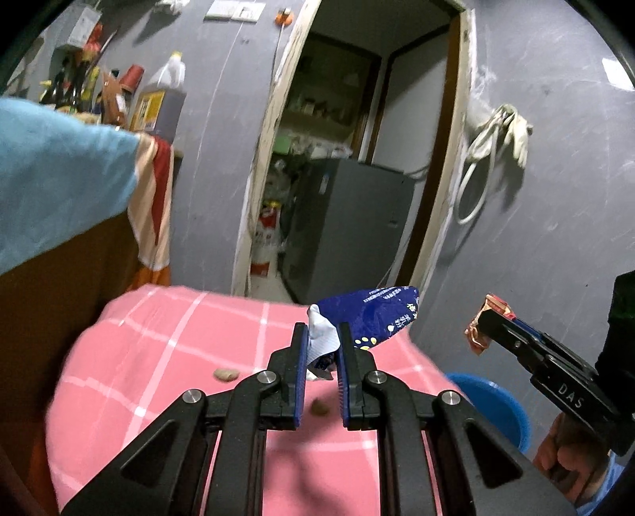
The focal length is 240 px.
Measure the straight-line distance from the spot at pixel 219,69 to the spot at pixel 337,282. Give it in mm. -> 1097 mm.
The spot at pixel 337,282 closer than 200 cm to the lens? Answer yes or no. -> Yes.
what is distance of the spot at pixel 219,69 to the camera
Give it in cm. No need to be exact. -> 47 cm.
